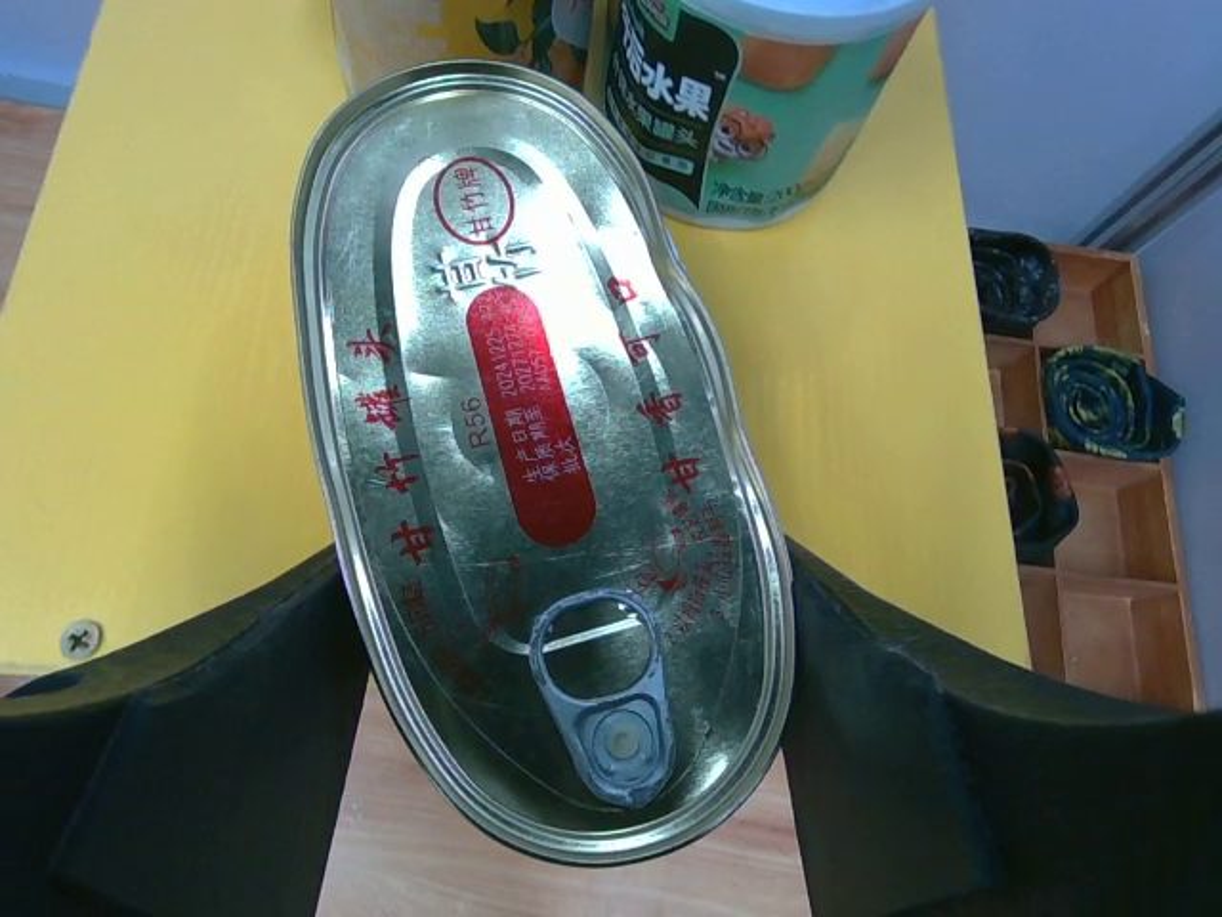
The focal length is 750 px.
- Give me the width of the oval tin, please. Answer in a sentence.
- The physical width of the oval tin comes out to 2.7 in.
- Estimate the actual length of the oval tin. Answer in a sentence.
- In the real world, the longest dimension of the oval tin is about 5.5 in.
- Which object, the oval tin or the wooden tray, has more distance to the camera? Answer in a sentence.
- Comparing the oval tin with the wooden tray, the object at greater depth is the wooden tray.
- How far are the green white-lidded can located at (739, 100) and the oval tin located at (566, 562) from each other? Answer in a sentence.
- The segment joining the green white-lidded can located at (739, 100) and the oval tin located at (566, 562) has a length of 3.9 in.
